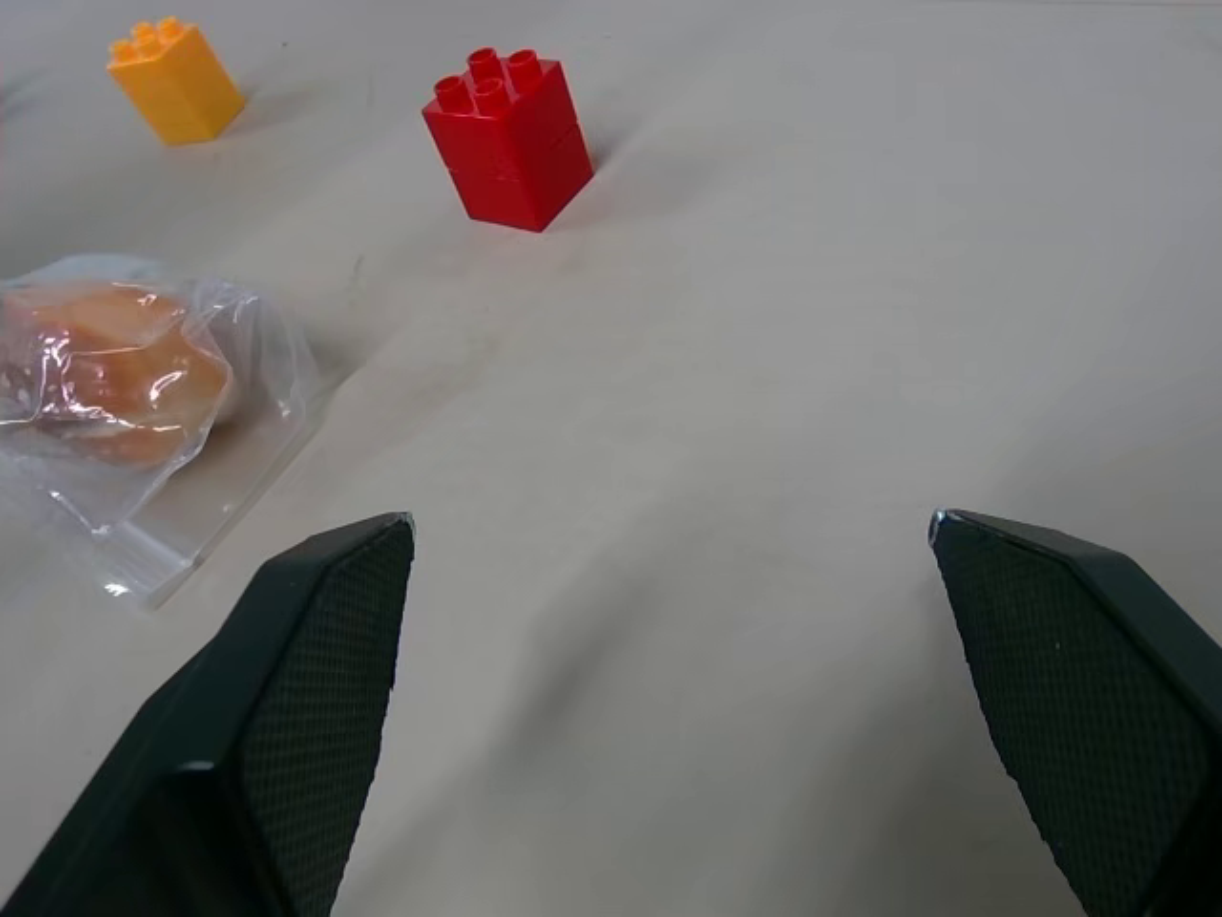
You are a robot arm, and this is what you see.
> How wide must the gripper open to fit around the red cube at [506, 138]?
~0.041 metres.
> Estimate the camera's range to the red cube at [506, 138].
~0.208 metres.
